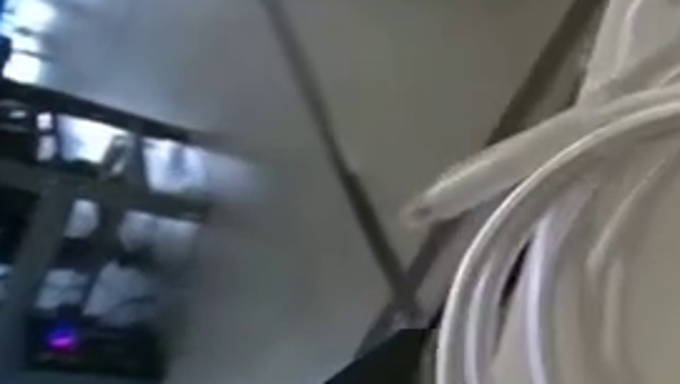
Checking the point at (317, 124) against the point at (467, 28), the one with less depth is the point at (467, 28).
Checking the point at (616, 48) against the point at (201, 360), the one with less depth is the point at (616, 48).
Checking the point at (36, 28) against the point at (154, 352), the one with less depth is the point at (154, 352).
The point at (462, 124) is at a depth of 191 cm.
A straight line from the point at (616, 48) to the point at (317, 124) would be 237 cm long.
